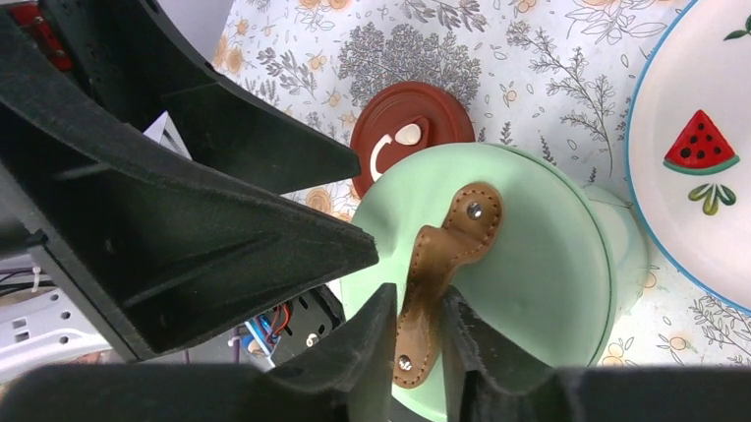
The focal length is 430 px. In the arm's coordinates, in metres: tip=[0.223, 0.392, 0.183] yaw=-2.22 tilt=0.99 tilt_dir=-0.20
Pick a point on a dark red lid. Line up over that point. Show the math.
Dark red lid: pixel (412, 103)
Where the gripper would land: (418, 293)
Gap right in the image: about -0.111 m
Gap up in the image: about 0.123 m
Image right, in the arm's axes = (cos(yaw), sin(yaw)) = (cos(-2.22), sin(-2.22)) = (-0.605, -0.797)
Image up, in the arm's axes = (-sin(yaw), cos(yaw)) = (0.797, -0.605)
Move = gap right * image right + gap up * image up = -0.111 * (-0.605, -0.797) + 0.123 * (0.797, -0.605) = (0.165, 0.014) m
New position = tip + move = (0.223, 0.392) + (0.165, 0.014) = (0.388, 0.406) m
Length of the move = sqrt(0.165^2 + 0.014^2) = 0.166 m
Lined up already (within 0.02 m)? 0.166 >= 0.02, so no
